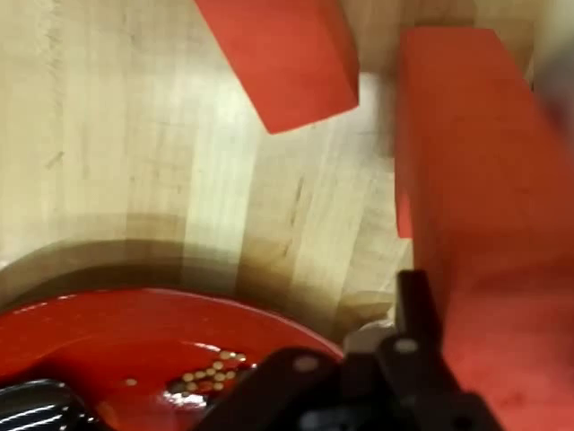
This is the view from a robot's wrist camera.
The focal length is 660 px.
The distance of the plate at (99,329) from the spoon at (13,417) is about 0.063 meters.
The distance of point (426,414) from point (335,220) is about 0.221 meters.
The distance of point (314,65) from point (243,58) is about 0.024 meters.
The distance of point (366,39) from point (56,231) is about 0.168 meters.
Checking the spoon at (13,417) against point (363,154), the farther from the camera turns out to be the spoon at (13,417).
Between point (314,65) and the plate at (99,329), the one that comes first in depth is point (314,65).
